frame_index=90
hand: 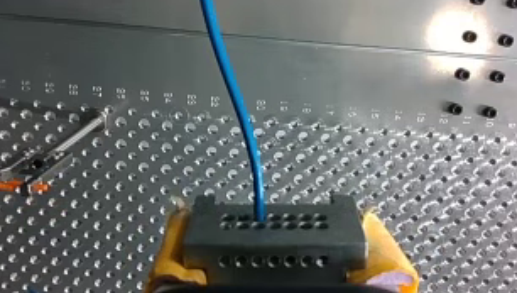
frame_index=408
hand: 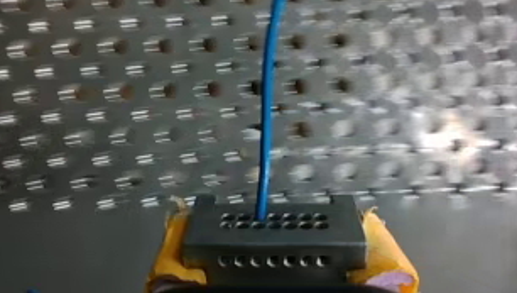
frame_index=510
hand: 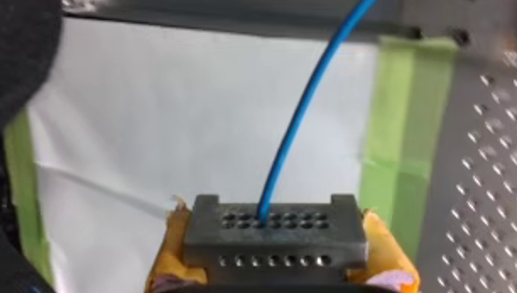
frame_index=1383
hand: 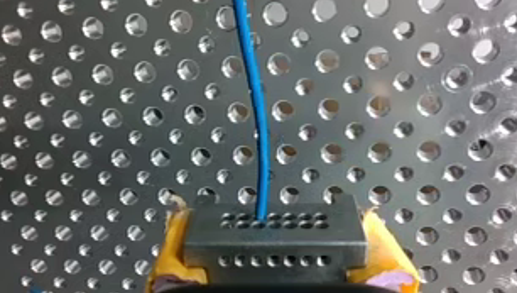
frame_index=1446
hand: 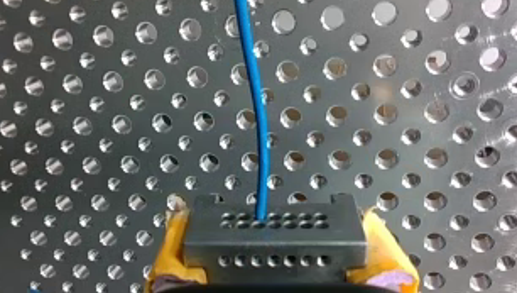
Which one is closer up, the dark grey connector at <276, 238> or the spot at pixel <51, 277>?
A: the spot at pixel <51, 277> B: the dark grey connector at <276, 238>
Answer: B
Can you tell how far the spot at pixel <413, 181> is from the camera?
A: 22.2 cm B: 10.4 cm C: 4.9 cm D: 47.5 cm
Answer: A
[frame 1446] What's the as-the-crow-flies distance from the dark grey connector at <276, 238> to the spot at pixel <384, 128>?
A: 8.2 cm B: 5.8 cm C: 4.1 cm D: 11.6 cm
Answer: D
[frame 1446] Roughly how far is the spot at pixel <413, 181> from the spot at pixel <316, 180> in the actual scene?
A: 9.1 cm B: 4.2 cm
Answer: B
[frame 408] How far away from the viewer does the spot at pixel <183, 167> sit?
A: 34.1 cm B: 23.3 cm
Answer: B
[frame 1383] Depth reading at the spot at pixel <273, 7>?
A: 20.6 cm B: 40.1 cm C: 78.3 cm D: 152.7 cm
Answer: A
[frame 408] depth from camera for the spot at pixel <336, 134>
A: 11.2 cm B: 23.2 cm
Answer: B
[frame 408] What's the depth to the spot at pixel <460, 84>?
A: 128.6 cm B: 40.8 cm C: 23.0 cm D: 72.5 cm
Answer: C
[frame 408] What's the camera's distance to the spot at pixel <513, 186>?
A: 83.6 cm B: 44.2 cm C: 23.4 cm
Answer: C
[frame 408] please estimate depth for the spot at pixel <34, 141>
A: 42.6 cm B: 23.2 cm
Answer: B
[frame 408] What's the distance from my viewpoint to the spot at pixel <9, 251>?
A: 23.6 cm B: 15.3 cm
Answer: A
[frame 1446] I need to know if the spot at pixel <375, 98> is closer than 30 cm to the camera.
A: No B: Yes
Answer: B
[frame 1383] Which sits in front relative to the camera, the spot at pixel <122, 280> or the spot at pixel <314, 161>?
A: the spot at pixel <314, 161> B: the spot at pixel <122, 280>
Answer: A
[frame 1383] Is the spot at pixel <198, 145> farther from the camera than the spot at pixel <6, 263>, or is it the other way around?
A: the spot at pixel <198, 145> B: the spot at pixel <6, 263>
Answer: B
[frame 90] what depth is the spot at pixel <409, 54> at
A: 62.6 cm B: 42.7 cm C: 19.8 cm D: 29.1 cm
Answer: B
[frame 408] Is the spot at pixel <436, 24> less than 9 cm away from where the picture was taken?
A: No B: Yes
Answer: A
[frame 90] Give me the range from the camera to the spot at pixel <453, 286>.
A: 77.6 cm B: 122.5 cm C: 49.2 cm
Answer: C
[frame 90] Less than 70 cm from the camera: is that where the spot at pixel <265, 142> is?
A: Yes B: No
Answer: A
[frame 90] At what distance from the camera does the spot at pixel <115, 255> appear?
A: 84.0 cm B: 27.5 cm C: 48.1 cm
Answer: C
